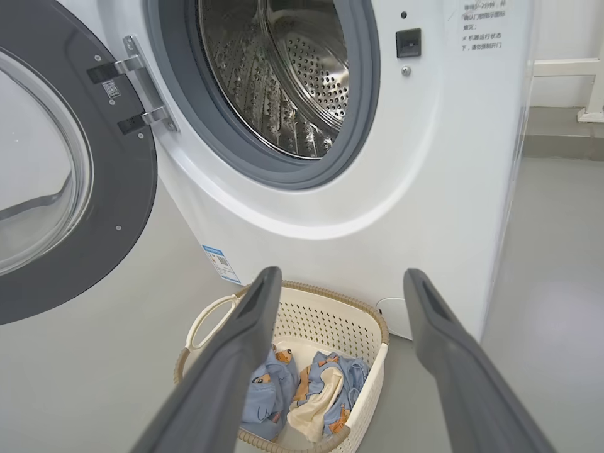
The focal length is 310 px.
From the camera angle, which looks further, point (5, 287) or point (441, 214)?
point (5, 287)

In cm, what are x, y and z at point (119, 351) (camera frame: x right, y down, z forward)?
(-37.5, 25.8, 67.3)

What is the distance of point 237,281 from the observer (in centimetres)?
72.4

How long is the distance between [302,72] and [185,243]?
0.596 metres

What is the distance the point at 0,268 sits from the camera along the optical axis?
1.433 feet

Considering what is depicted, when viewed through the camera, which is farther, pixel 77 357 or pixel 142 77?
pixel 77 357

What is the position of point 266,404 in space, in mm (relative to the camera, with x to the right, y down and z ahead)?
(-49, 245, 433)

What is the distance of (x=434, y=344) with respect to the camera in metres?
0.080

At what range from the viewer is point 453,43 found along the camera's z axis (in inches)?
8.73

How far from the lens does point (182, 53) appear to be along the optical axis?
43.0cm

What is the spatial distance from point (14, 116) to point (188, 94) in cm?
19.9

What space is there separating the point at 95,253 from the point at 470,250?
0.520 m

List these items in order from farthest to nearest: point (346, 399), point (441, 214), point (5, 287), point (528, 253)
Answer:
point (528, 253)
point (5, 287)
point (346, 399)
point (441, 214)

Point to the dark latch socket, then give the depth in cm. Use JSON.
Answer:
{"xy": [408, 43], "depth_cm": 25.3}

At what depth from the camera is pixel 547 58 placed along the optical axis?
0.801 m

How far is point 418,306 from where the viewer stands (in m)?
0.091

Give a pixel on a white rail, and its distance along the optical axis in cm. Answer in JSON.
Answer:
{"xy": [603, 70], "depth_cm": 72.9}

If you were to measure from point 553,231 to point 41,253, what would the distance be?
0.914 metres

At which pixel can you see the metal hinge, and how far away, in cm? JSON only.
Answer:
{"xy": [144, 79], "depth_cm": 45.2}

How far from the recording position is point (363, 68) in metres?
0.285
